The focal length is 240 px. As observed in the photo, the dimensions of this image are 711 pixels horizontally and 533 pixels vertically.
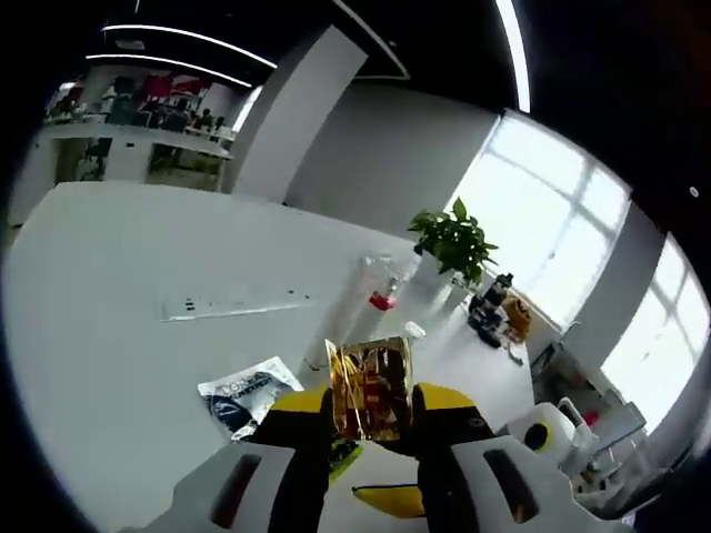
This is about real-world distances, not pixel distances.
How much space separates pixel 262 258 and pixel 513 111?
2.88 meters

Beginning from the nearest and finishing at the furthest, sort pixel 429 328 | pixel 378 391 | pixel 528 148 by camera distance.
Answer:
pixel 378 391
pixel 429 328
pixel 528 148

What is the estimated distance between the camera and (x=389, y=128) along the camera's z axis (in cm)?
238.8

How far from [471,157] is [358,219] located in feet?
4.73

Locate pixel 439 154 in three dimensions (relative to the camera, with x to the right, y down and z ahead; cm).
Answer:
(76.9, -131.9, 215.9)

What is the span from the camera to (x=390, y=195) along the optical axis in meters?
2.43

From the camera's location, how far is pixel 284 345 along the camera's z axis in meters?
0.21

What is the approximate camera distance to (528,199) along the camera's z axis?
1804mm

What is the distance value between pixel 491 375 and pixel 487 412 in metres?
0.13

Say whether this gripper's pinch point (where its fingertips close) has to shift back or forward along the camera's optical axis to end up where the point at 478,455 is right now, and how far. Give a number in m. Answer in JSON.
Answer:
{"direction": "back", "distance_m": 0.076}

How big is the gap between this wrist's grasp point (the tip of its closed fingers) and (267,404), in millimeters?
84

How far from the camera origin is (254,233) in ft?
1.24

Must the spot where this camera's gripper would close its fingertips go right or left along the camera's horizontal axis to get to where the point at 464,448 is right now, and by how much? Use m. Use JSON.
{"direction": "right", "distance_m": 0.032}

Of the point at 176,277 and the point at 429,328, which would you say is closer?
the point at 176,277

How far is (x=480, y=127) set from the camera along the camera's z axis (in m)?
1.92

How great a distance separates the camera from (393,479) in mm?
134

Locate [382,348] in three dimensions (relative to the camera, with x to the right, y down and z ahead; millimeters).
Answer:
(8, 32, 107)

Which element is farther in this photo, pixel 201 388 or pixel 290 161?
pixel 290 161

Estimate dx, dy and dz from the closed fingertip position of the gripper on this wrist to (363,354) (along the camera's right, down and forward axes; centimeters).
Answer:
(0.1, -1.6, -1.9)

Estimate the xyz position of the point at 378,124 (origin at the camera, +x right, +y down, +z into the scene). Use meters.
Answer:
(0.143, -1.905, 2.451)

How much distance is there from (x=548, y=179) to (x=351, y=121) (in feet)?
8.12

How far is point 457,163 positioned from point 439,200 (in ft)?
1.49

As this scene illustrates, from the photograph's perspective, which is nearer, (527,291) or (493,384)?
(493,384)

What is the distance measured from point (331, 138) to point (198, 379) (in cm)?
332.4

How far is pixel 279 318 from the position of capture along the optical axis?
0.770 ft

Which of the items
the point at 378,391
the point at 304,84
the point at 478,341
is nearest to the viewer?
the point at 378,391

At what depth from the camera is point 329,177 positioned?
2.79 m
